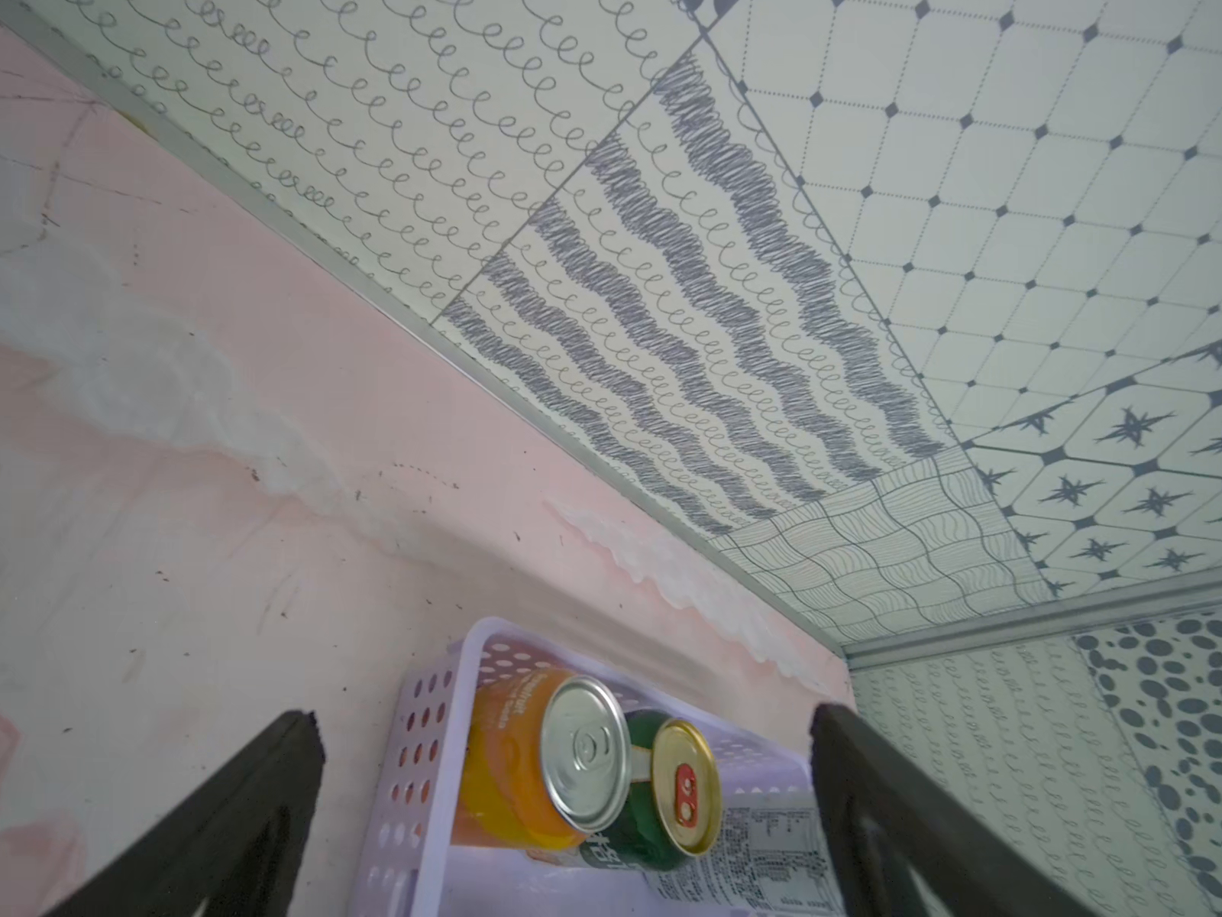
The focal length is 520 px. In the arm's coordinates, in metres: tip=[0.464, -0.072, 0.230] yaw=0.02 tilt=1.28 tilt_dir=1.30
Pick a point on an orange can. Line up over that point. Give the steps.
Orange can: at (515, 760)
Going straight down, the gripper lands at: (218, 829)
Gap right in the image ≈ 0.073 m
Gap up in the image ≈ 0.019 m
Image right, in the arm's axes = (cos(yaw), sin(yaw)) = (cos(0.02), sin(0.02)) = (1.000, 0.020)
Image up, in the arm's axes = (-sin(yaw), cos(yaw)) = (-0.020, 1.000)
Move = gap right × image right + gap up × image up = 0.073 × (1.000, 0.020) + 0.019 × (-0.020, 1.000) = (0.073, 0.020) m
New position = tip + move = (0.464, -0.072) + (0.073, 0.020) = (0.537, -0.052) m
Distance to move = √(0.073² + 0.020²) = 0.076 m
Lined up before the move (within 0.02 m)? 0.076 ≥ 0.02, so no
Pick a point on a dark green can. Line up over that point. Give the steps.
Dark green can: at (641, 810)
Going straight down, the gripper lands at: (218, 829)
Gap right in the image ≈ 0.145 m
Gap up in the image ≈ 0.008 m
Image right, in the arm's axes = (cos(yaw), sin(yaw)) = (cos(0.02), sin(0.02)) = (1.000, 0.020)
Image up, in the arm's axes = (-sin(yaw), cos(yaw)) = (-0.020, 1.000)
Move = gap right × image right + gap up × image up = 0.145 × (1.000, 0.020) + 0.008 × (-0.020, 1.000) = (0.145, 0.011) m
New position = tip + move = (0.464, -0.072) + (0.145, 0.011) = (0.609, -0.061) m
Distance to move = √(0.145² + 0.011²) = 0.145 m
Lined up before the move (within 0.02 m)? 0.145 ≥ 0.02, so no
